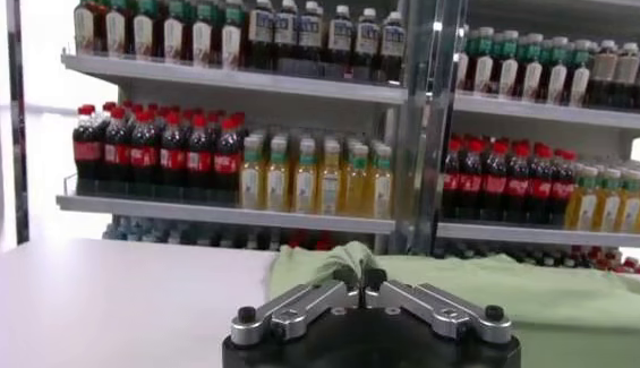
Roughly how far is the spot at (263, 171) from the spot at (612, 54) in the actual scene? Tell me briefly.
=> About 105.4 cm apart.
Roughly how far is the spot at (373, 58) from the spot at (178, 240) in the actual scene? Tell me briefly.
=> About 76.6 cm apart.
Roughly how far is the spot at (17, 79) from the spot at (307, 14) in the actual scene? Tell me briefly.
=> About 68.8 cm apart.
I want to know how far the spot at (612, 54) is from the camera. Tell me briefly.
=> Roughly 103.6 cm from the viewpoint.
